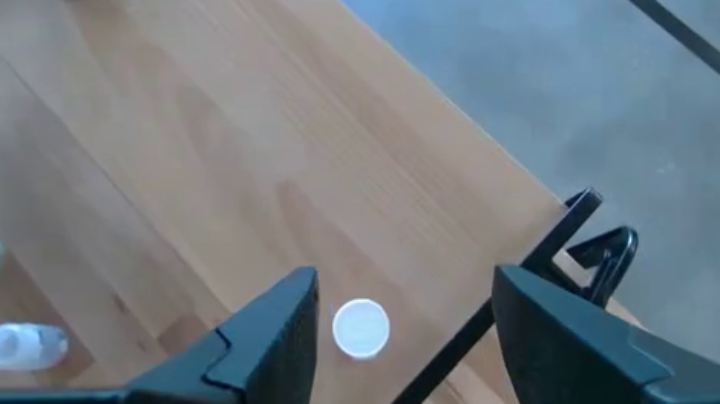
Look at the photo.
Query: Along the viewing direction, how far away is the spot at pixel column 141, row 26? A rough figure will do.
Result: approximately 33 cm
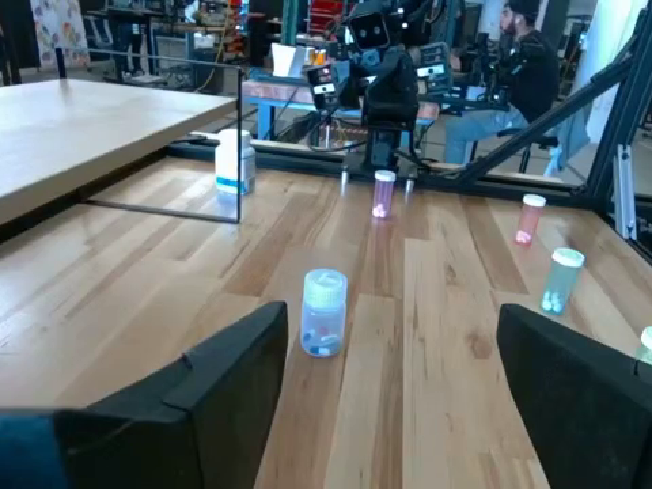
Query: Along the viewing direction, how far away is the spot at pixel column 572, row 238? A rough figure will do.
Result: approximately 58 cm
